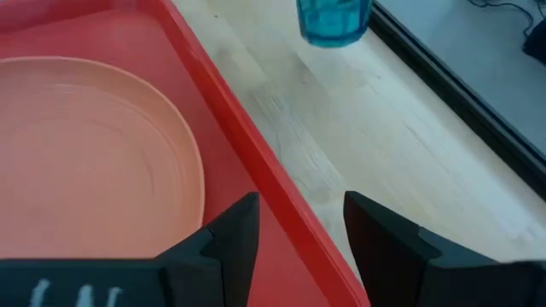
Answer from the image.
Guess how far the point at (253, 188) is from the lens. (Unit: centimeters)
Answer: 22.3
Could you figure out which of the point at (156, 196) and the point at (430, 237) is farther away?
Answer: point at (156, 196)
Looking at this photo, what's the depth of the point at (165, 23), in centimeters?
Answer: 29.3
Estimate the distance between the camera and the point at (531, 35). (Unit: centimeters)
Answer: 190.0
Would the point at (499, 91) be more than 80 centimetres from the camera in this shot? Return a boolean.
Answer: true
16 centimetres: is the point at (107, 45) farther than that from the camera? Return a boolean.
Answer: true
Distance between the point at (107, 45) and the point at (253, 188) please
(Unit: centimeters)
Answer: 21.2
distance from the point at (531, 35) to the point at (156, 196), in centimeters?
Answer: 267.3
